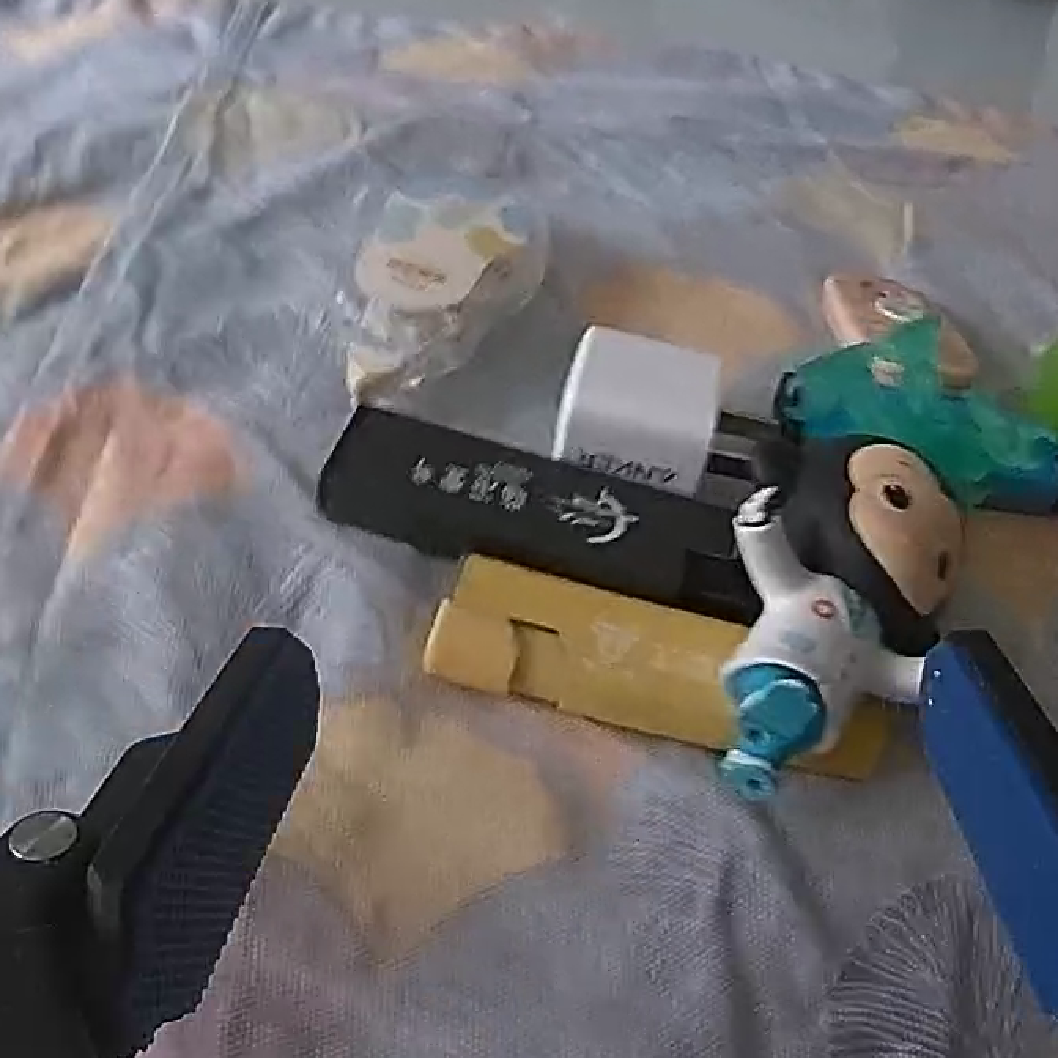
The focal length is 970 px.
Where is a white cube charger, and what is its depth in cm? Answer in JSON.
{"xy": [636, 397], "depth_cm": 18.4}
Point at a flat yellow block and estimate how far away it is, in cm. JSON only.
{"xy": [603, 641], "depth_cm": 15.9}
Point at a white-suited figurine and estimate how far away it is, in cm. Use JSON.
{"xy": [833, 594], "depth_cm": 15.2}
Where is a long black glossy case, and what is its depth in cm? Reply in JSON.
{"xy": [509, 499], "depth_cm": 17.6}
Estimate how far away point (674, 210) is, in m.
0.282
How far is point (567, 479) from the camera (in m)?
0.184
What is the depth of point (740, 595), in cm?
17.2
